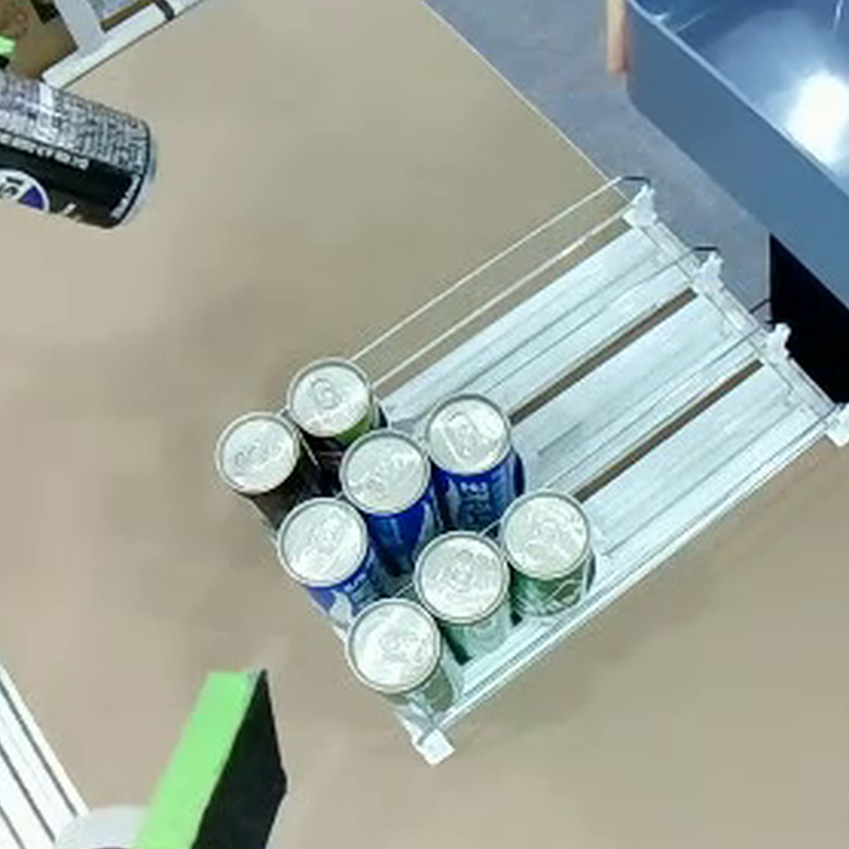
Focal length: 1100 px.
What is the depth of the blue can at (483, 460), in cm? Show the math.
True size ≈ 4.5 cm
Endpoints: (438, 472), (515, 452)
Apparent size = √((515 - 438)² + (472 - 452)²) = 80 px
Distance = focal length × true size / apparent size = 1100 × 4.5 / 80 = 61.9 cm
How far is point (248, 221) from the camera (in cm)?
85.6
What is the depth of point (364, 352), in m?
0.808
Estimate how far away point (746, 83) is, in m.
0.635
